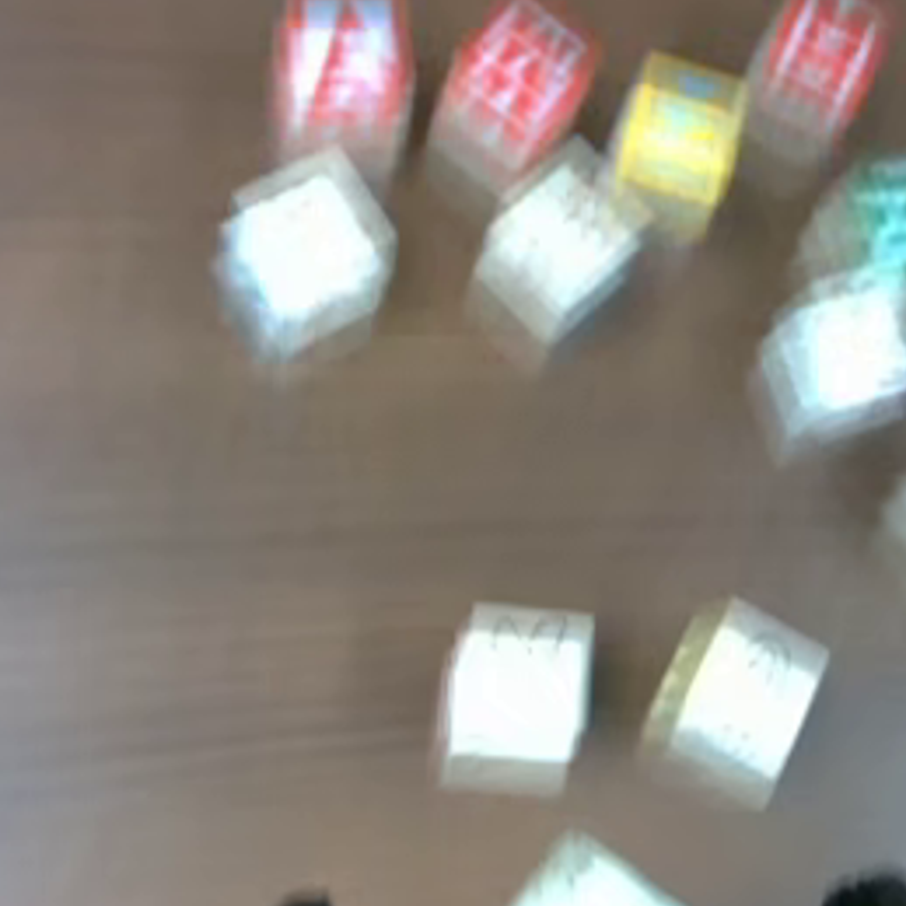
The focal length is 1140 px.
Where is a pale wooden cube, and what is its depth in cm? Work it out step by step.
Pixel: (512, 701)
Endpoints: (445, 694), (585, 705)
Size in the image = √((585 - 445)² + (705 - 694)²) = 140 px
True size ≈ 3.3 cm
Distance = focal length · true size / size in the image = 1140 · 3.3 / 140 = 26.9 cm
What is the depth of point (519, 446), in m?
0.32
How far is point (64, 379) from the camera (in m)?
0.29
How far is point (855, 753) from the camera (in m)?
0.32
